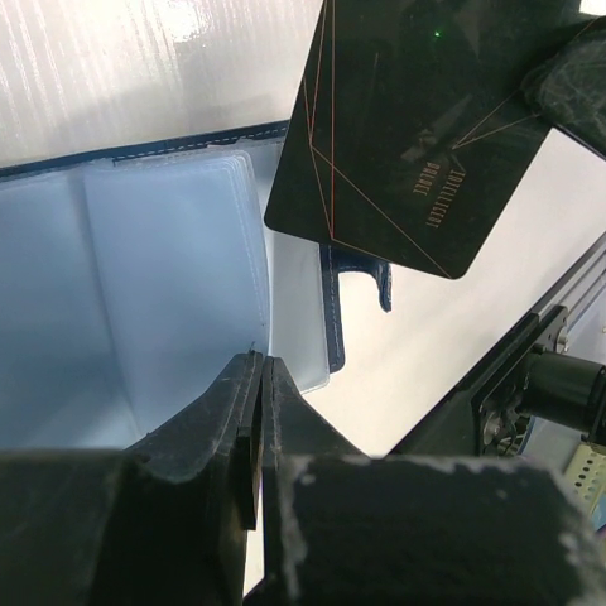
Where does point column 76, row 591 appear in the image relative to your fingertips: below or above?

Below.

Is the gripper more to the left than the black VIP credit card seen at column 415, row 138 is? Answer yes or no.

Yes.

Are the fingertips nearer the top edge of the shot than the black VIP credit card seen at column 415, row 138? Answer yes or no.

No.

